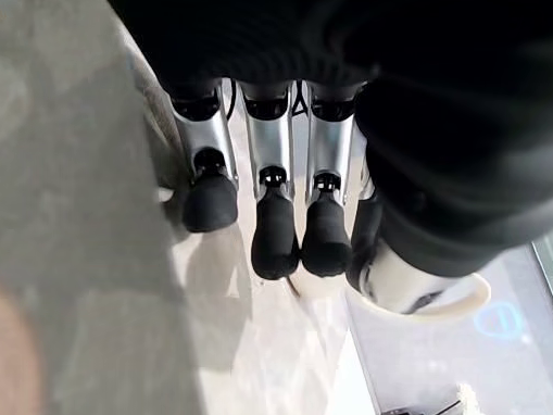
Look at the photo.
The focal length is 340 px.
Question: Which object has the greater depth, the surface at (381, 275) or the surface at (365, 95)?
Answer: Between the surface at (381, 275) and the surface at (365, 95), the object deeper in the scene is the surface at (381, 275).

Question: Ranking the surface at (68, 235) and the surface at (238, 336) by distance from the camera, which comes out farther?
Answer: Between the surface at (68, 235) and the surface at (238, 336), the object deeper in the scene is the surface at (238, 336).

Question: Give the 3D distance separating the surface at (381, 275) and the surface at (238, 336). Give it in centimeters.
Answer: A straight line from the surface at (381, 275) to the surface at (238, 336) would be 7.1cm long.

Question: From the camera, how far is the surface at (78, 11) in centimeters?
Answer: The camera is separated from the surface at (78, 11) by 13.1cm.

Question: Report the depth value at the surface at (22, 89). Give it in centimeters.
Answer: From the viewpoint of this photo, the surface at (22, 89) is 12.0cm away.

